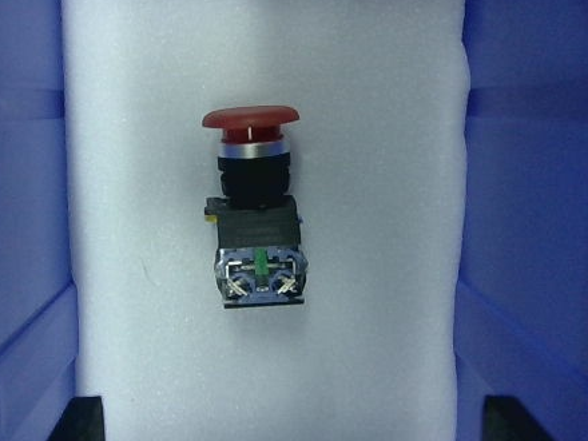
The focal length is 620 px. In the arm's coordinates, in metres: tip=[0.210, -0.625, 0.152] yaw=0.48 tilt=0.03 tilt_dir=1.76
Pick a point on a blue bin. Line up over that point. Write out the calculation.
Blue bin: at (569, 50)
Spot straight below the gripper: (278, 295)
Error right in the image ≈ 0.085 m
Error up in the image ≈ 0.094 m
Image right, in the arm's axes = (cos(yaw), sin(yaw)) = (cos(0.48), sin(0.48)) = (0.887, 0.462)
Image up, in the arm's axes = (-sin(yaw), cos(yaw)) = (-0.462, 0.887)
Move = error right · image right + error up · image up = 0.085 · (0.887, 0.462) + 0.094 · (-0.462, 0.887) = (0.032, 0.123) m
Target = tip + move = (0.210, -0.625) + (0.032, 0.123) = (0.242, -0.502) m
Length of the move = √(0.032² + 0.123²) = 0.127 m
Lined up to begin with (within 0.02 m)? 0.127 ≥ 0.02, so no
